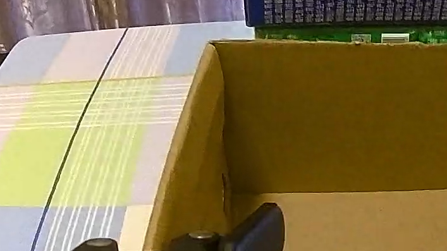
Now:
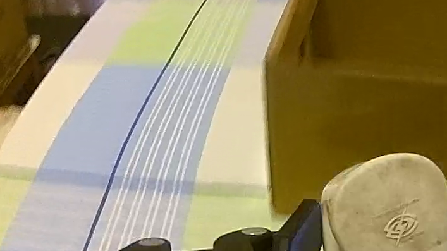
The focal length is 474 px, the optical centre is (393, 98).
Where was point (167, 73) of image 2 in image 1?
[48, 221]
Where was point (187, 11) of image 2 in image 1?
[75, 102]
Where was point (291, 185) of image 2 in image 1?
out of view
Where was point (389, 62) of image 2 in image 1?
[343, 183]
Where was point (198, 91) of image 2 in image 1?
out of view
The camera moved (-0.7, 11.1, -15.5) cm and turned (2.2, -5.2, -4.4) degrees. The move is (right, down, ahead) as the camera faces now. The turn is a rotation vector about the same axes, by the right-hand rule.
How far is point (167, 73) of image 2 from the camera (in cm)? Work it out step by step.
In image 1: (48, 221)
Lens distortion: too large to triangulate
Estimated depth ≈ 45.4 cm
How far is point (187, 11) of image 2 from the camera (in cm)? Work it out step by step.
In image 1: (75, 102)
Lens distortion: too large to triangulate
Estimated depth ≈ 57.1 cm
